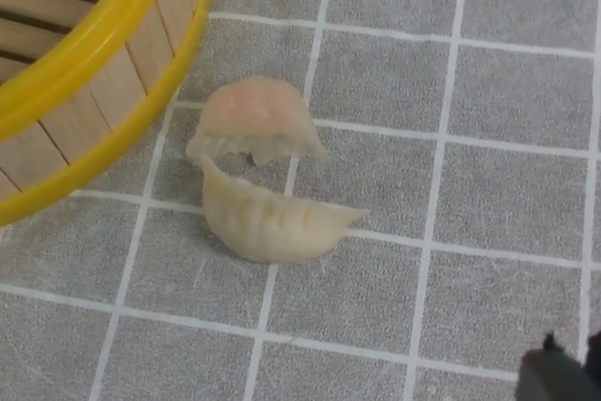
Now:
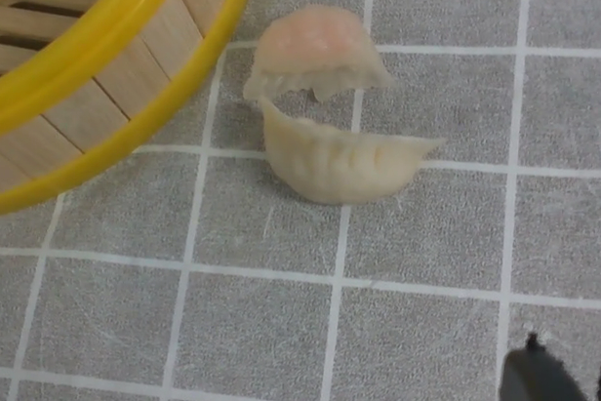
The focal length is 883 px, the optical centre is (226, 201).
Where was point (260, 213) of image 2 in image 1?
[191, 264]
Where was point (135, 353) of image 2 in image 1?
[58, 390]
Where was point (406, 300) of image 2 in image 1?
[322, 357]
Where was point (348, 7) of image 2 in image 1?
[290, 81]
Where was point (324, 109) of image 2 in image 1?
[260, 173]
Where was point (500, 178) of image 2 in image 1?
[416, 251]
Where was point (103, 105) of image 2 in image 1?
[53, 148]
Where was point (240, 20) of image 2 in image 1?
[186, 81]
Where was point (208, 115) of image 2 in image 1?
[151, 168]
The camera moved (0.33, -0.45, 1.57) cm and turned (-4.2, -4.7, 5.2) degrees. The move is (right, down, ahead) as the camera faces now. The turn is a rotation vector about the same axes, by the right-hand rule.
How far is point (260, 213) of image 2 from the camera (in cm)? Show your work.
Match in image 1: (191, 264)
Lens distortion: small
Without the rotation = (191, 264) rotated by (4.2, 4.7, -5.2) degrees = (266, 199)
Parallax in y = 199 - 213 = -14 px
Pixels from centre = 199 - 201 = -2 px
Depth = (focal length × move down - pixels from centre × move ahead) / parallax = (883 × (-0.45) - (-2) × 1.57) / (-14) = (-397.35 - (-3.14)) / (-14) = -394.21 / (-14) = 28.2 cm
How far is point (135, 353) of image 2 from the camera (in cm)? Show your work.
Match in image 1: (58, 390)
Lens distortion: small
Without the rotation = (58, 390) rotated by (4.2, 4.7, -5.2) degrees = (148, 332)
Parallax in y = 332 - 353 = -21 px
Pixels from centre = 332 - 201 = 131 px
Depth = (focal length × move down - pixels from centre × move ahead) / parallax = (883 × (-0.45) - 131 × 1.57) / (-21) = (-397.35 - 205.67) / (-21) = -603.02 / (-21) = 28.7 cm
